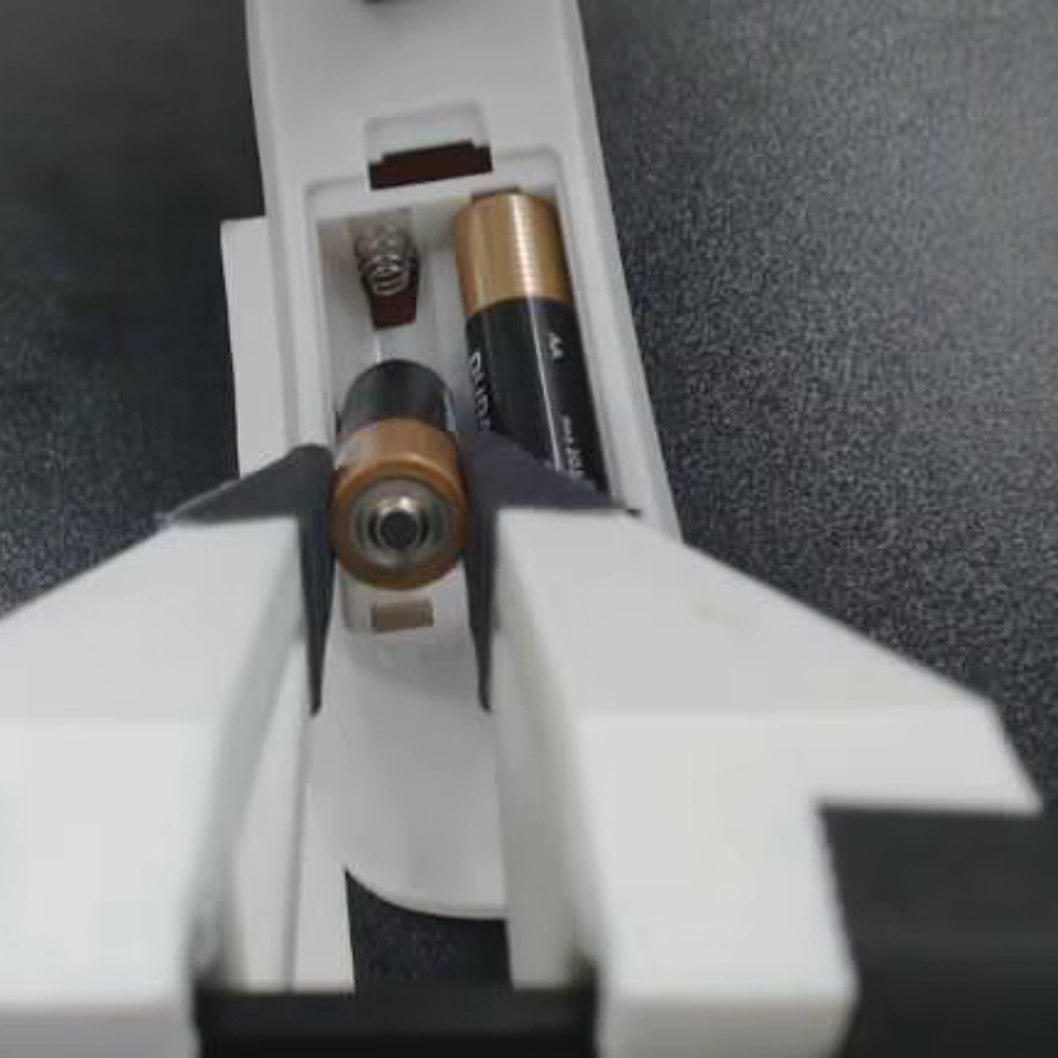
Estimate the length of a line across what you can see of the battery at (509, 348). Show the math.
True span ≈ 1.3 cm
Edges: (469, 356), (578, 336)
Span in pixels = √((578 − 469)² + (356 − 336)²) = 111 px
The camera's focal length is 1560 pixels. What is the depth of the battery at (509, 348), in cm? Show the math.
Depth = focal length × true span ÷ span in pixels = 1560 × 1.3 ÷ 111 = 18.3 cm
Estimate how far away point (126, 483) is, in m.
0.21
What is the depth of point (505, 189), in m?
0.20
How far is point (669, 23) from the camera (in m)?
0.23
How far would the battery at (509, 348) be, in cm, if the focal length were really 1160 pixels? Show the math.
Depth = focal length × true span ÷ span in pixels = 1160 × 1.3 ÷ 111 = 13.6 cm
